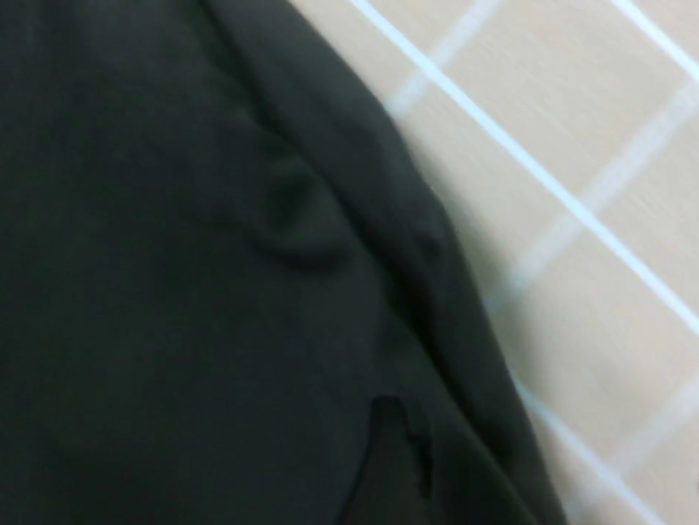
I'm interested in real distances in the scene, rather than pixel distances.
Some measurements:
point-to-point distance the spot at pixel (71, 406)–the spot at pixel (555, 177)	133mm
the spot at pixel (65, 212) distance to camera	167mm
the spot at pixel (398, 26) distance from viewpoint	160mm
the spot at pixel (65, 212) → the spot at pixel (398, 26) length	95mm
the spot at pixel (620, 36) z-depth	154mm
depth at the spot at pixel (121, 203)	165mm
distance camera to the spot at pixel (384, 220)	159mm
